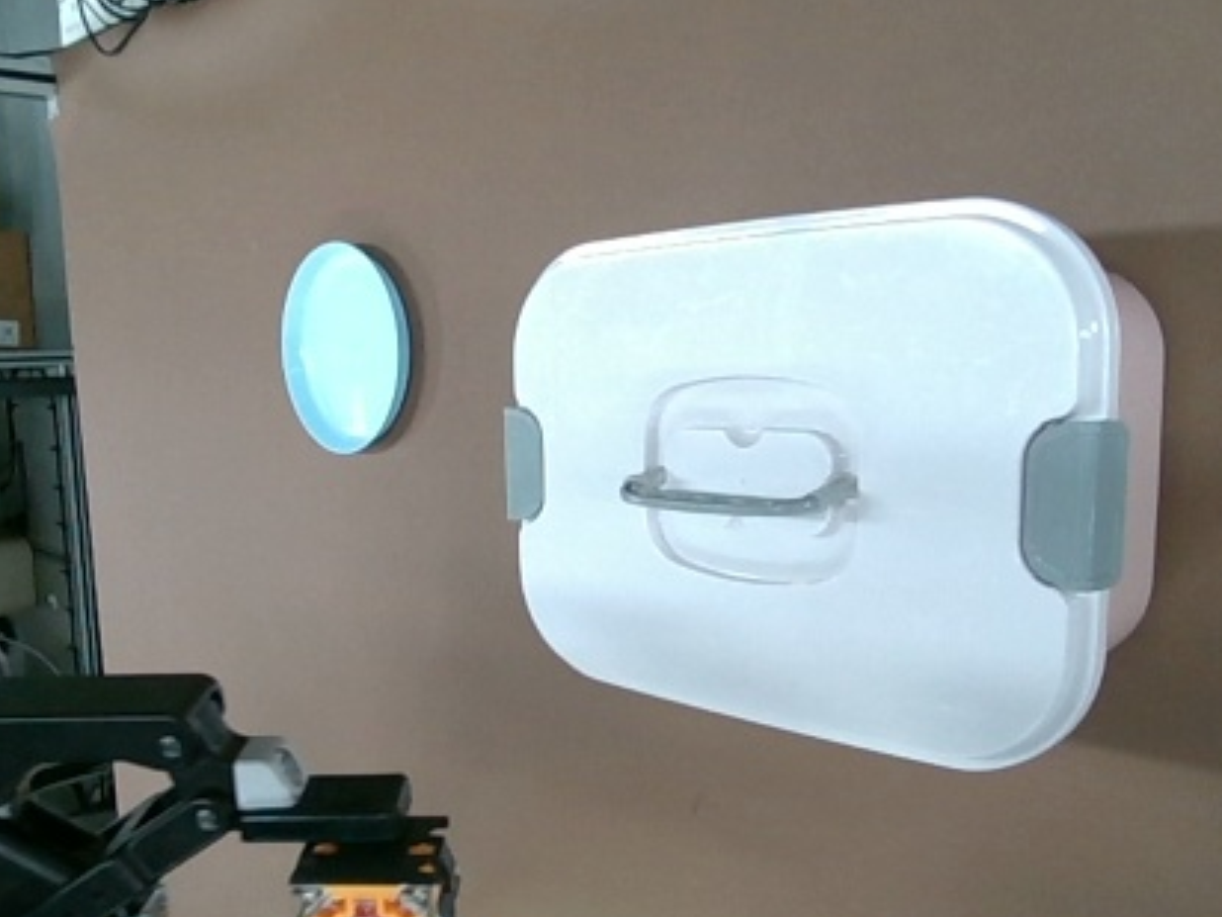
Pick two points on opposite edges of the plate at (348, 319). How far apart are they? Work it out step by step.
Real size ~ 18.2 cm
Edges: (347, 244), (347, 452)
Apparent size = 452 - 244 = 208 px
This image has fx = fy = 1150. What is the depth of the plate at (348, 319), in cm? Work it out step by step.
Distance from the camera = focal length * real size / apparent size = 1150 * 18.2 / 208 = 100.6 cm
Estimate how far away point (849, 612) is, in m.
0.516
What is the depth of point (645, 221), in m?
0.768
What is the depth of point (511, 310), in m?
0.875
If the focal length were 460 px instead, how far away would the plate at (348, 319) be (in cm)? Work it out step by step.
Distance from the camera = focal length * real size / apparent size = 460 * 18.2 / 208 = 40.2 cm
